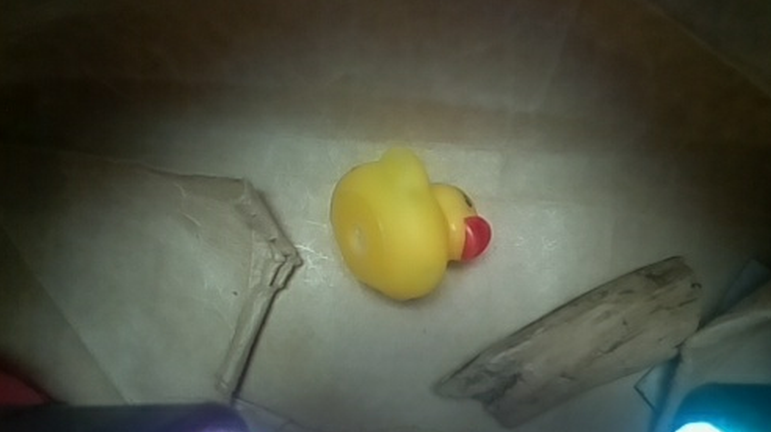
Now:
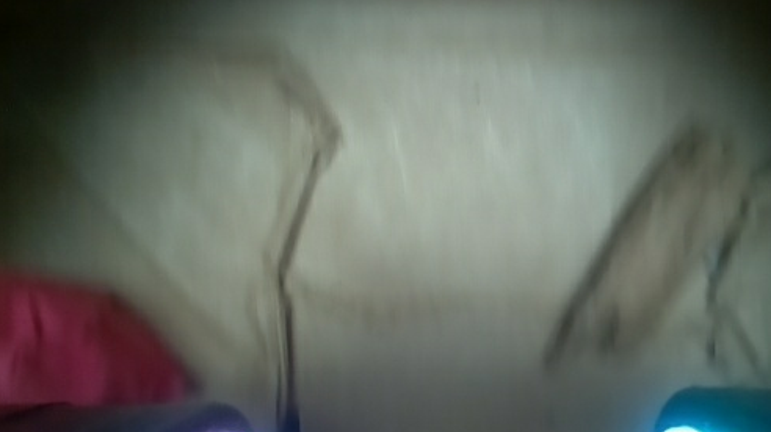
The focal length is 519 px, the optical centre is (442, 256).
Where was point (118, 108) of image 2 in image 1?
[85, 223]
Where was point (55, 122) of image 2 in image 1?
[23, 232]
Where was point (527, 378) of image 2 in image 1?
out of view
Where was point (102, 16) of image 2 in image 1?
[75, 133]
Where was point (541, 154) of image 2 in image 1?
[494, 286]
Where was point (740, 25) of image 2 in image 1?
[687, 170]
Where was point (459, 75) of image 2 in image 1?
hidden
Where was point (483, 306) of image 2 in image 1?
out of view
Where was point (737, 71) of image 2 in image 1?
[684, 212]
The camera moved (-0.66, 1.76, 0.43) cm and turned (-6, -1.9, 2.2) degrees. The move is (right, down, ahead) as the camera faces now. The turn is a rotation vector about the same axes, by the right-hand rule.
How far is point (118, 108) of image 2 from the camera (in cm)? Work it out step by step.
In image 1: (85, 223)
Lens distortion: too large to triangulate
Depth ≈ 12.0 cm
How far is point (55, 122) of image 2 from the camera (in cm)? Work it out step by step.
In image 1: (23, 232)
Lens distortion: too large to triangulate
Depth ≈ 12.0 cm
